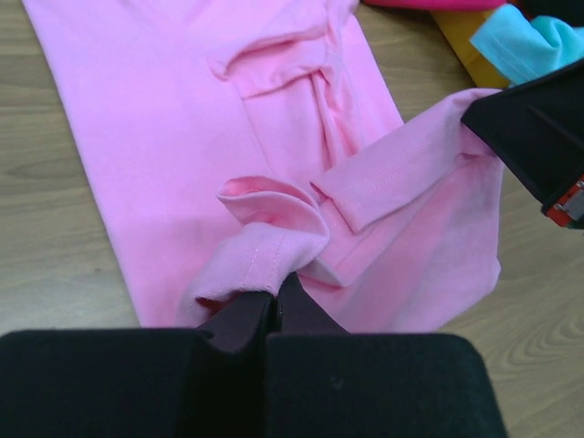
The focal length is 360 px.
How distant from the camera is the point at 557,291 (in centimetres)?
31.9

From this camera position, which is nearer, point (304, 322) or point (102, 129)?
point (304, 322)

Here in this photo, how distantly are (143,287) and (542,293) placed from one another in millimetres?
326

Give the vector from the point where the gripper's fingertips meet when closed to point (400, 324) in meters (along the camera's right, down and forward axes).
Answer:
(0.068, 0.041, 0.060)

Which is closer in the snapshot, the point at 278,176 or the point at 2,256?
the point at 2,256

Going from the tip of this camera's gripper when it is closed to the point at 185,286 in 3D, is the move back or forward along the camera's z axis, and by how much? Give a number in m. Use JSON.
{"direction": "forward", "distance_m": 0.072}

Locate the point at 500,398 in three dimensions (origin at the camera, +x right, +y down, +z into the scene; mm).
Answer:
(159, 135, 272)

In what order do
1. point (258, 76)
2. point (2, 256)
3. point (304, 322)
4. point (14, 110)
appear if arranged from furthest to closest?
point (258, 76)
point (14, 110)
point (2, 256)
point (304, 322)

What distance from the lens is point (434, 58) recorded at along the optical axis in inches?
13.64

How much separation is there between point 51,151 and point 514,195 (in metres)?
0.374

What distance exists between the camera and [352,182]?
18.2 cm

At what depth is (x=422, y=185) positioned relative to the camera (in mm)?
188

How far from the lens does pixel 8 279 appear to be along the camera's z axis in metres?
0.194

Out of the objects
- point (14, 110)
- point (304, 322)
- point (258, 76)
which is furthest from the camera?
point (258, 76)

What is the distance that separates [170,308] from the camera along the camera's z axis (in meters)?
0.215

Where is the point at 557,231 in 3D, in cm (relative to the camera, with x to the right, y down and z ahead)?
(25.2, 0.8, 33.8)

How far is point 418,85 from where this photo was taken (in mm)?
330

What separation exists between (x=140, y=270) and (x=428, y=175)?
17.5 cm

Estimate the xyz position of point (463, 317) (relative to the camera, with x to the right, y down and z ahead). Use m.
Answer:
(0.133, 0.074, 0.280)

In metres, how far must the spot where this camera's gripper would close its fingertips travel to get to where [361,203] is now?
0.058

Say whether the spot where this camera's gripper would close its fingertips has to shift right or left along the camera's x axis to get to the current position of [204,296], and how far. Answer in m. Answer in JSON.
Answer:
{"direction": "left", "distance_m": 0.022}

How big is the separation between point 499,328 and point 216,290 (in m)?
0.268

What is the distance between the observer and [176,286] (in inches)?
8.63

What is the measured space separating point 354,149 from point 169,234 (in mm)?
152

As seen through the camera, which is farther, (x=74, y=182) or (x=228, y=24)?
(x=228, y=24)

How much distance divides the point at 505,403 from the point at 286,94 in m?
0.295

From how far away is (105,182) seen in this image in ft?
0.727
